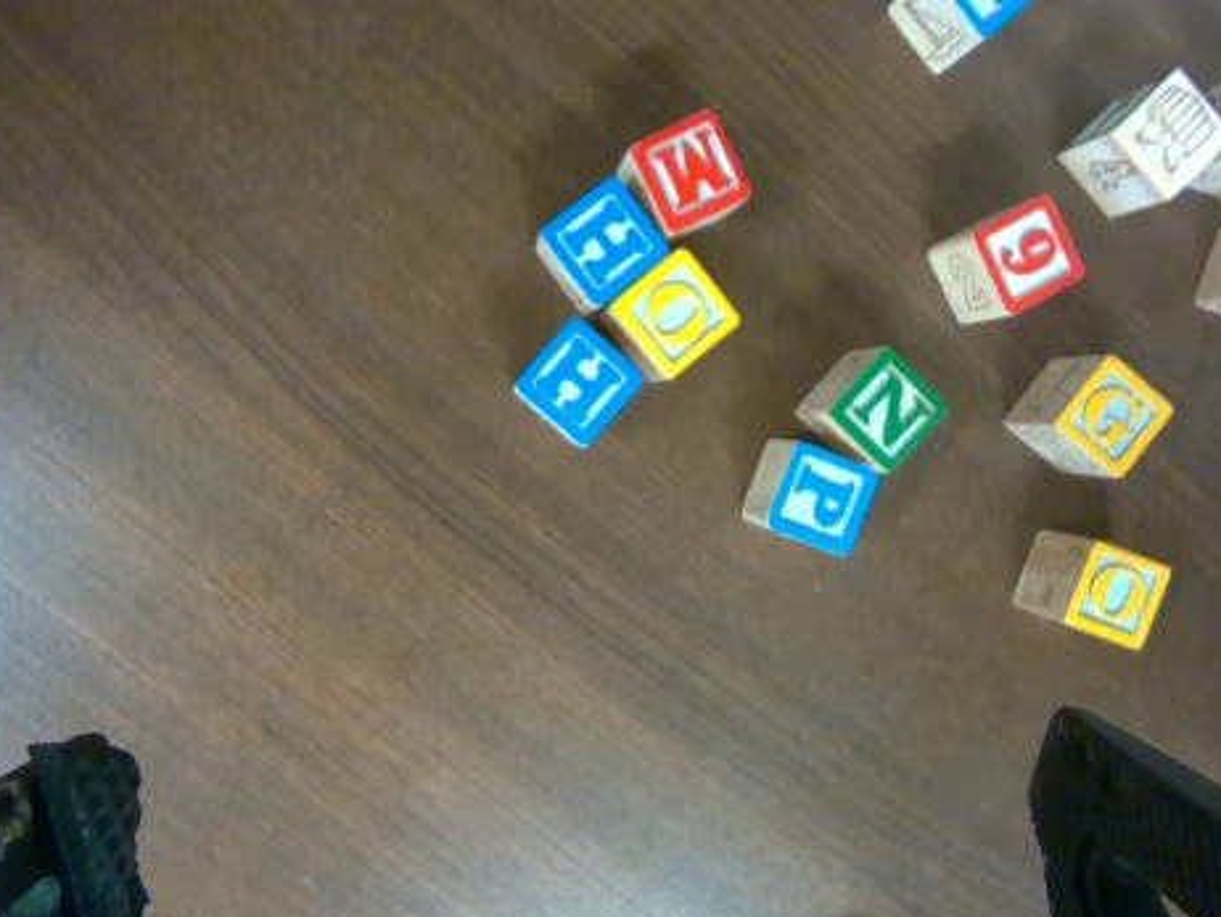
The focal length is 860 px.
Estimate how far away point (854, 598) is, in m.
0.31
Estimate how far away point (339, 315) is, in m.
0.29
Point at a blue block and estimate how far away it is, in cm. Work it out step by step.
Position in the image: (585, 381)
Edge pixels: (547, 421), (612, 347)
Span in the image = √((612 − 547)² + (421 − 347)²) = 98 px
Actual span ≈ 3.1 cm
Depth = focal length × actual span / span in the image = 860 × 3.1 / 98 = 27.2 cm
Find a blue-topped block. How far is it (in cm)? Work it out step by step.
Position in the image: (601, 247)
Edge pixels: (558, 279), (644, 214)
Span in the image = √((644 − 558)² + (279 − 214)²) = 108 px
Actual span ≈ 3.4 cm
Depth = focal length × actual span / span in the image = 860 × 3.4 / 108 = 27.1 cm
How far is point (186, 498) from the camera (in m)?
0.29
